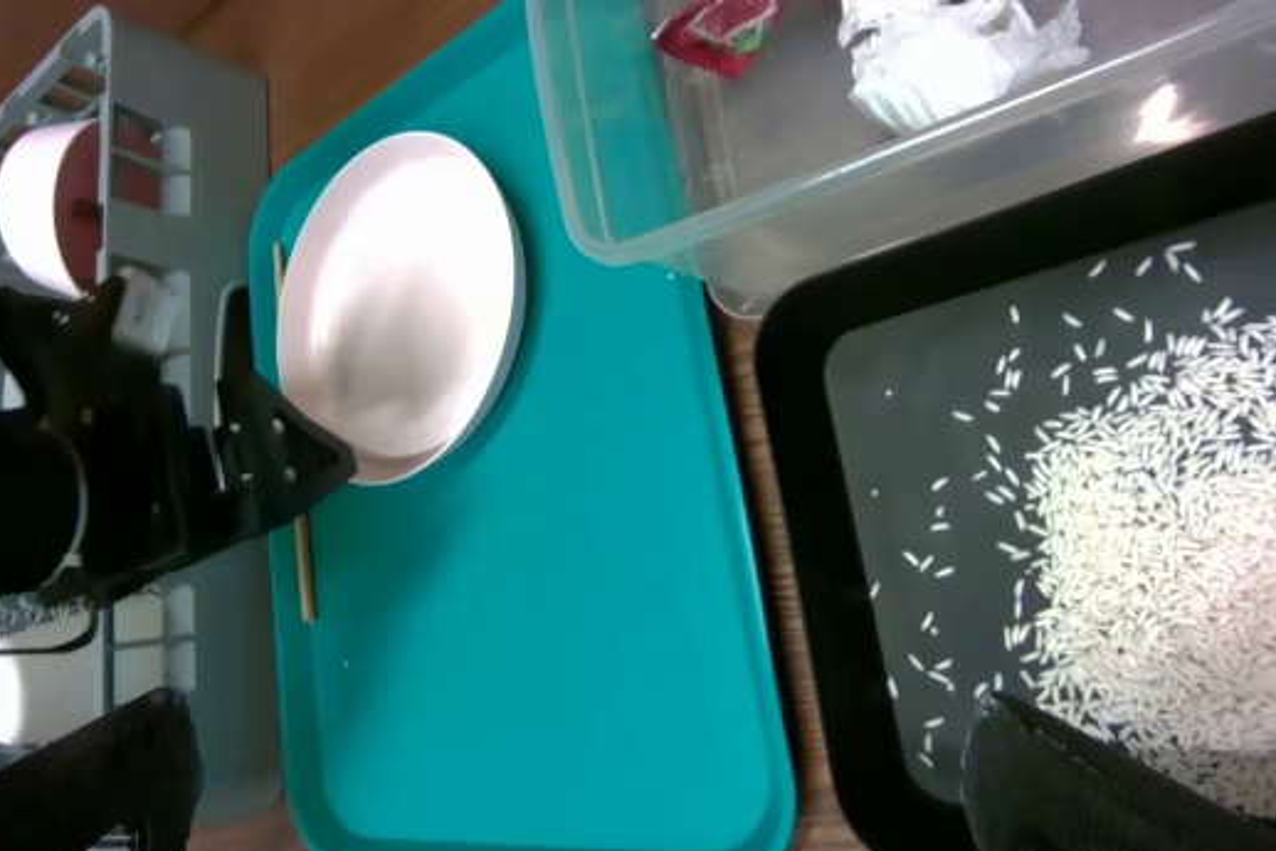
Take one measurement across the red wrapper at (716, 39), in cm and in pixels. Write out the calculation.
Physical size ≈ 4.2 cm
Edge pixels: (655, 39), (761, 39)
Size in the image = 761 - 655 = 106 px
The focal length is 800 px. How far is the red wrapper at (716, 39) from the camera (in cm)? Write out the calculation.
Depth = focal length × physical size / size in the image = 800 × 4.2 / 106 = 31.7 cm
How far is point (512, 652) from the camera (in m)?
0.373
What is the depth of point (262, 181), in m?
0.536
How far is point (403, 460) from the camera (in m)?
0.413
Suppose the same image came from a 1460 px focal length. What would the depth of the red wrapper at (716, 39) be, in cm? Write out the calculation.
Depth = focal length × physical size / size in the image = 1460 × 4.2 / 106 = 57.8 cm
